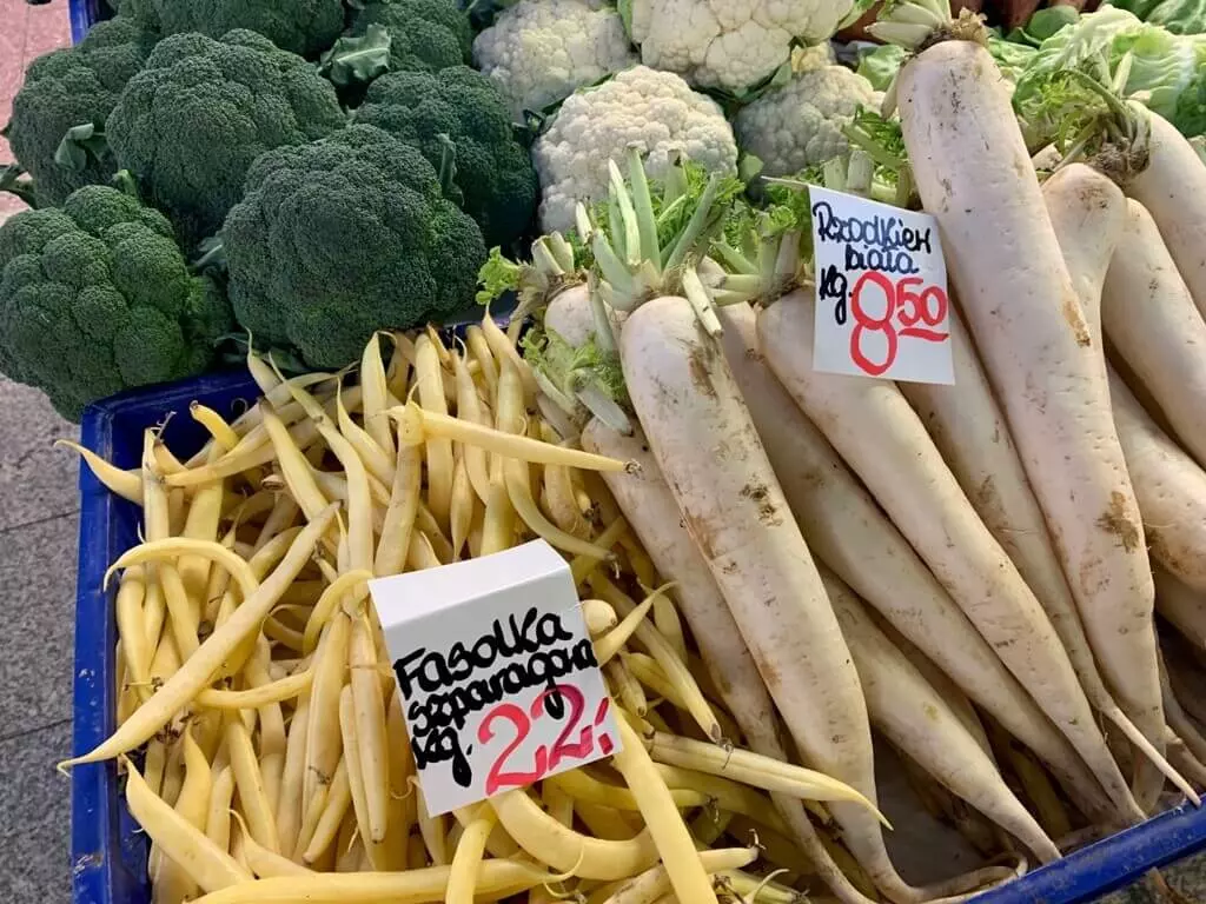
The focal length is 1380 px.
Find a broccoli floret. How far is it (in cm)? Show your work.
Pixel: (348, 246)
Endpoints: (230, 270), (470, 219)
Size in pixels = sqrt((470 - 230)**2 + (270 - 219)**2) = 245 px
Real size ~ 14.6 cm
Distance = focal length * real size / size in pixels = 1380 * 14.6 / 245 = 82.2 cm
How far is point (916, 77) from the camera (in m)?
0.692
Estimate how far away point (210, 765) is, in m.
0.673
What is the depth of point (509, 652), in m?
0.619
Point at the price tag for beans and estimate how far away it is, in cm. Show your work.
Pixel: (495, 672)
Endpoints: (465, 562), (523, 786)
Size in pixels = sqrt((523 - 465)**2 + (786 - 562)**2) = 231 px
Real size ~ 10.3 cm
Distance = focal length * real size / size in pixels = 1380 * 10.3 / 231 = 61.5 cm
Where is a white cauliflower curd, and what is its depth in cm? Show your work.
Pixel: (623, 127)
Endpoints: (537, 170), (715, 102)
Size in pixels = sqrt((715 - 537)**2 + (170 - 102)**2) = 191 px
Real size ~ 12.9 cm
Distance = focal length * real size / size in pixels = 1380 * 12.9 / 191 = 93.2 cm
